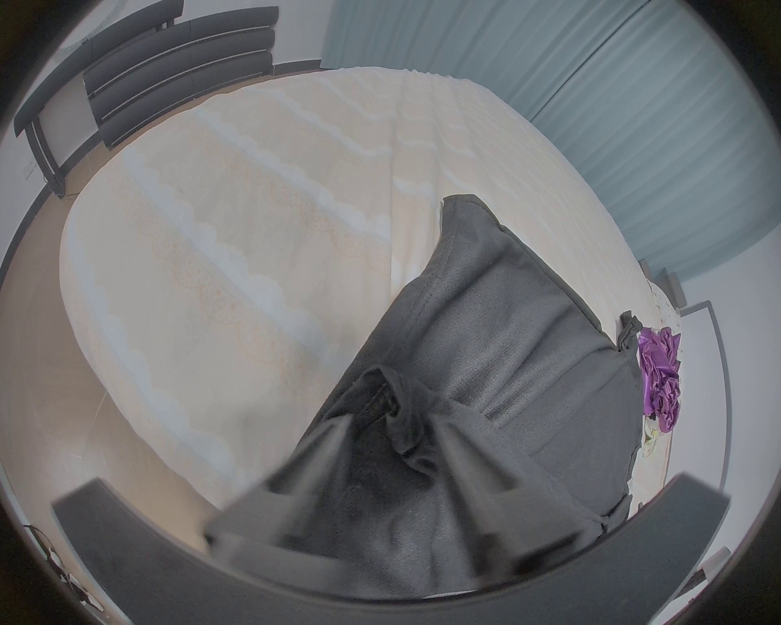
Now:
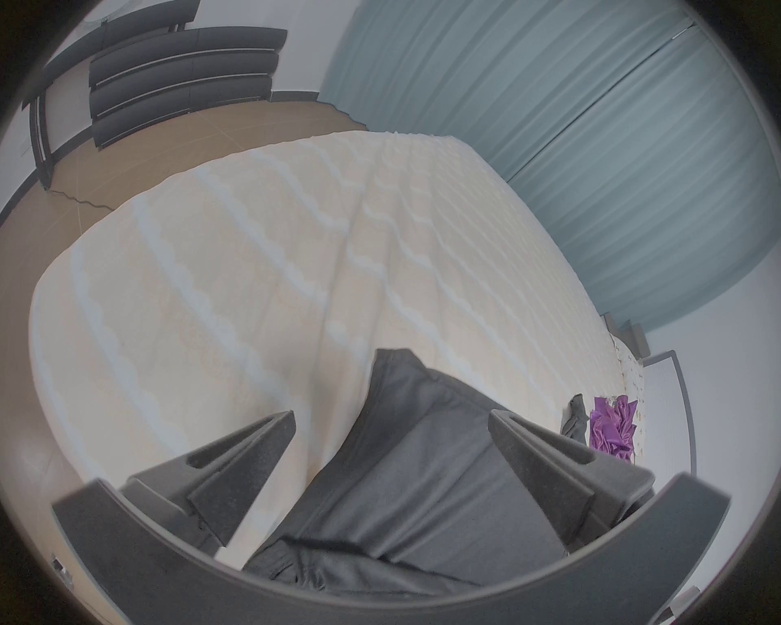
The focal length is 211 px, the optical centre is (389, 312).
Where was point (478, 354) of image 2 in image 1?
[533, 233]
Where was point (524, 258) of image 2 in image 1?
[558, 179]
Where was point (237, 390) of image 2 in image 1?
[308, 216]
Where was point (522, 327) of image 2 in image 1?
[567, 229]
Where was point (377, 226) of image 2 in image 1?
[419, 122]
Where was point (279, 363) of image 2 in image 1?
[350, 197]
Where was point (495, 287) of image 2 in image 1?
[536, 189]
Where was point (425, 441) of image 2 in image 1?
[504, 288]
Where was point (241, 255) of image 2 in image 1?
[302, 130]
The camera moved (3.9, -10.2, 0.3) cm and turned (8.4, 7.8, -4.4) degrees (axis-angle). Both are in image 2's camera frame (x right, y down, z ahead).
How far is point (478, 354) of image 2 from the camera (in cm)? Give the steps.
Same point in image 1: (533, 233)
Lens distortion: too large to triangulate
Depth by eye ≈ 25.0 cm
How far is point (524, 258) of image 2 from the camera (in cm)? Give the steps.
Same point in image 1: (558, 179)
Lens distortion: too large to triangulate
Depth by eye ≈ 49.1 cm
